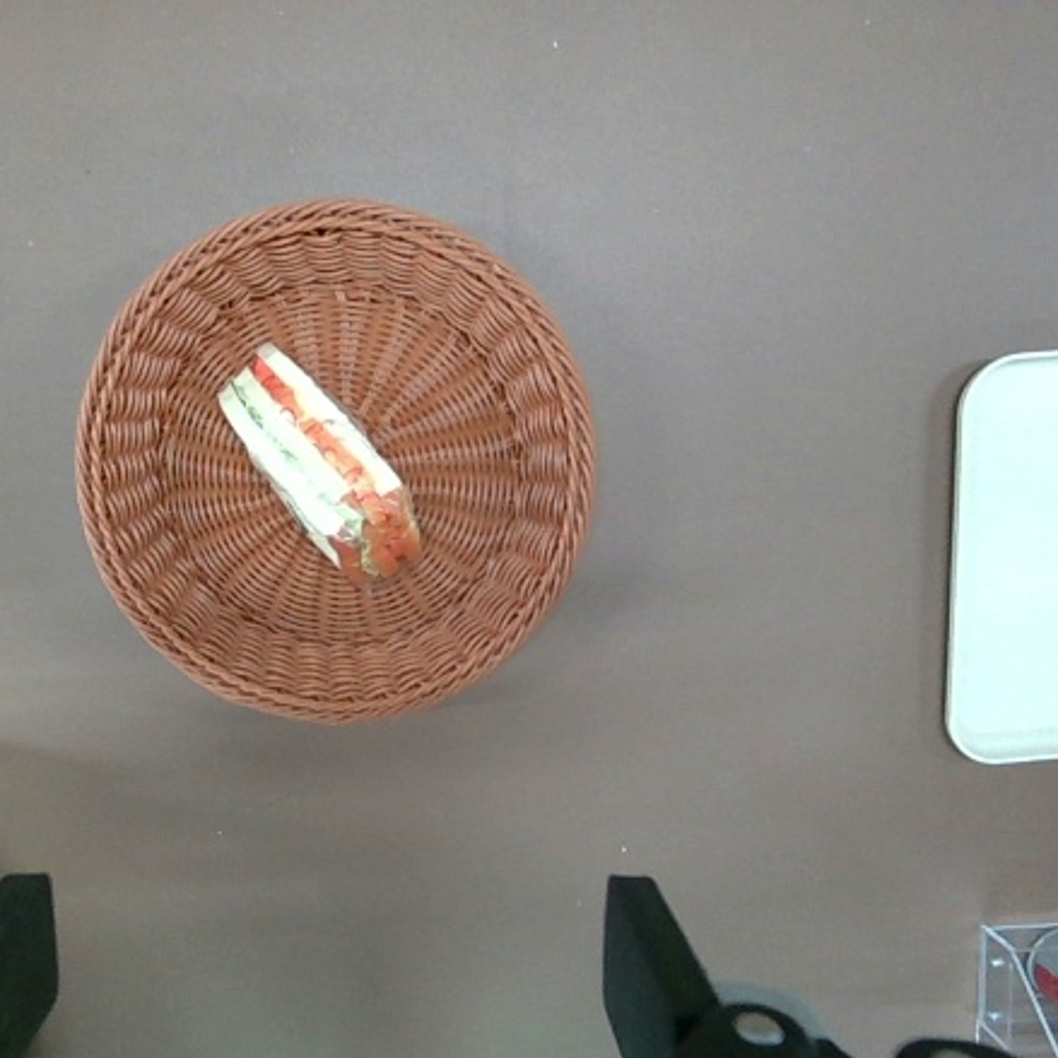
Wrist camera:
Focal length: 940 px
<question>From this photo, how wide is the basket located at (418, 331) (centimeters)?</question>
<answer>29.0 cm.</answer>
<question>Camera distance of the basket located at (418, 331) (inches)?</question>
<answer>21.8 in.</answer>
